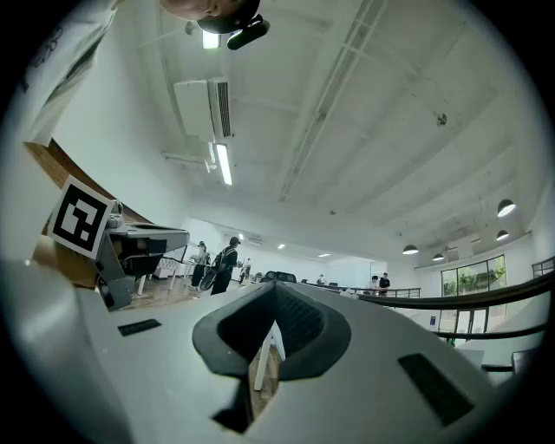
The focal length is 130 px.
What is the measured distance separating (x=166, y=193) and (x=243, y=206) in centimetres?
214.1

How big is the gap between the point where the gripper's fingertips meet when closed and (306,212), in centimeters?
408.1

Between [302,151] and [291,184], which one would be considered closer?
[302,151]

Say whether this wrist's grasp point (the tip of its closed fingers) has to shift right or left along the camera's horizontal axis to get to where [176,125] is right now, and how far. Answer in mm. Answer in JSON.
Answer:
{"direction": "left", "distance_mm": 2073}

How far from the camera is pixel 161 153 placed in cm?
214.9

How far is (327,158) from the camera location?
2.551 meters

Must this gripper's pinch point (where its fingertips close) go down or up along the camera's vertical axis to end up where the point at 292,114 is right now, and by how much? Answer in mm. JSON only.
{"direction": "up", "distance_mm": 1838}

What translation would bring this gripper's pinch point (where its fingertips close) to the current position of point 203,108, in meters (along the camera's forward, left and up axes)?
(1.235, 1.014, 1.582)

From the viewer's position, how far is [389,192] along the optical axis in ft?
9.158

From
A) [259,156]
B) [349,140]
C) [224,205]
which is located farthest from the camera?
[224,205]

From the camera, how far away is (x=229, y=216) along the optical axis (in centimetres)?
379.7

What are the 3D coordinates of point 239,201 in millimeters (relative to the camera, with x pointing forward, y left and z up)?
(3936, 1157, 547)

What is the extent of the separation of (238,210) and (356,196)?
3.468 meters

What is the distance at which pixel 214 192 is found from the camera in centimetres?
389.6

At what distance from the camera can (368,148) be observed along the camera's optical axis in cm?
208.8

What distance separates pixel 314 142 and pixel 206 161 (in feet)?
6.834

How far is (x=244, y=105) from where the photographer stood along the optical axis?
5.991 ft

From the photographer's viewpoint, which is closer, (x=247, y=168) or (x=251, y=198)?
(x=247, y=168)

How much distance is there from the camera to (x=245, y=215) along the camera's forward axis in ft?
12.670

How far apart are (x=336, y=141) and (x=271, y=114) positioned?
1.301m

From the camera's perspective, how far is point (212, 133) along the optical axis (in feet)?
5.605

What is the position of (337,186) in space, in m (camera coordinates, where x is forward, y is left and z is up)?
(3.152, -1.563, 0.862)

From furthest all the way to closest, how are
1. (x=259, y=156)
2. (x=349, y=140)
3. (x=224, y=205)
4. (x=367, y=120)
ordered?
(x=224, y=205), (x=259, y=156), (x=349, y=140), (x=367, y=120)

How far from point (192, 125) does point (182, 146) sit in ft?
4.179

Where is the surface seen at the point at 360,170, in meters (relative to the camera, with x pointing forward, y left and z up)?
(2.575, -1.880, 1.109)

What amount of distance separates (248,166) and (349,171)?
245.0 centimetres

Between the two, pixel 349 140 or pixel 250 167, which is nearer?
pixel 349 140
